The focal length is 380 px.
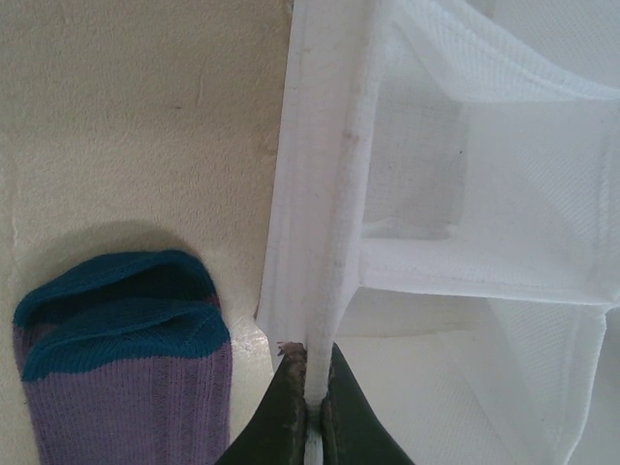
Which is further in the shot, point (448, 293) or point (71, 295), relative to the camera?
point (448, 293)

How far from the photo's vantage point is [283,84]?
0.480 feet

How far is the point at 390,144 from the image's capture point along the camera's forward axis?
0.167 metres

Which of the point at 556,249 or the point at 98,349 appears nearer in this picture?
the point at 98,349

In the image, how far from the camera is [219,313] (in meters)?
0.154

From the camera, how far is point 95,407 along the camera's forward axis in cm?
15.1

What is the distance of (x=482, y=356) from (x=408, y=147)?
127mm

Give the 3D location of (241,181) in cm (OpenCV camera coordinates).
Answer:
(-2.6, -2.0, 15.3)

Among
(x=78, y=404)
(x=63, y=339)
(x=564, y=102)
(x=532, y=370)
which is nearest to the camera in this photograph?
(x=63, y=339)

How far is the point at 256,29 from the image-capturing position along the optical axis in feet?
0.454

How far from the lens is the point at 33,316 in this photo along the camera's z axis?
0.138 meters

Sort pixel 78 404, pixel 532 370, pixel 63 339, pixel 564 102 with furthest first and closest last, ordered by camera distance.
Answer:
pixel 532 370 > pixel 564 102 > pixel 78 404 > pixel 63 339

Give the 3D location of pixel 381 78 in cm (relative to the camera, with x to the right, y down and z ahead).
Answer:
(3.2, -6.4, 16.0)

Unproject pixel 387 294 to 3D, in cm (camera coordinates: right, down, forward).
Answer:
(4.0, 3.2, 18.4)

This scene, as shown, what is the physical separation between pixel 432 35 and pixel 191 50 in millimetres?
96

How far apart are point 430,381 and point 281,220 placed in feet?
0.410

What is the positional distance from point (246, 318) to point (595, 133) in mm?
199

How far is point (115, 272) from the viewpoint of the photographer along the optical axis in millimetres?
134

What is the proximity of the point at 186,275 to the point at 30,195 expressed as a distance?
0.204 ft

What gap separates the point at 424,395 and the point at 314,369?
0.159 m

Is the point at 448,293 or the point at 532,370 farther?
the point at 532,370

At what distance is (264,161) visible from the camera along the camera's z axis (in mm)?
153

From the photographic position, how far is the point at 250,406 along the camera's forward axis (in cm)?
18.5
